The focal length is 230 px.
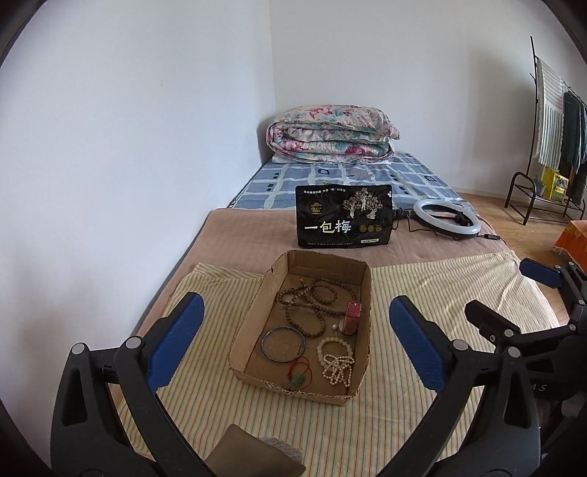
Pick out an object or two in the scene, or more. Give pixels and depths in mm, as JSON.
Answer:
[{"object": "cardboard box", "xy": [253, 323], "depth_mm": 326}]

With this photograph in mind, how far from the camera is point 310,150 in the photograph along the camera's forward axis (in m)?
1.189

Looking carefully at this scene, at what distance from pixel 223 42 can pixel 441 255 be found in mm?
1013

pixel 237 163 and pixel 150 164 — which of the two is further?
pixel 237 163

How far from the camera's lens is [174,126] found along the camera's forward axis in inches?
18.09

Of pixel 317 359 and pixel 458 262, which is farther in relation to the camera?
pixel 458 262

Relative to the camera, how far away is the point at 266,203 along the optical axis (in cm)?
80.6

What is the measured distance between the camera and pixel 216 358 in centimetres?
30.5

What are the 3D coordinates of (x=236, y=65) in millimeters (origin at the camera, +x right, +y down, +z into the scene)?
(-247, -709, 755)

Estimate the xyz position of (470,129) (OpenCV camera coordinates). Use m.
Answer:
(1.494, -0.863, 1.329)

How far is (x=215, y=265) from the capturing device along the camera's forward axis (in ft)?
1.654

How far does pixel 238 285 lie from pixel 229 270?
0.168ft

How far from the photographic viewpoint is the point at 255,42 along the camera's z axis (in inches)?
36.32

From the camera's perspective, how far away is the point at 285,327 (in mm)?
354

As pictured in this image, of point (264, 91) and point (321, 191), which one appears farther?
point (264, 91)

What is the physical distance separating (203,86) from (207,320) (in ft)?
2.117

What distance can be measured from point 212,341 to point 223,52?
904 millimetres

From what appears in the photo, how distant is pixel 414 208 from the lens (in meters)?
0.661
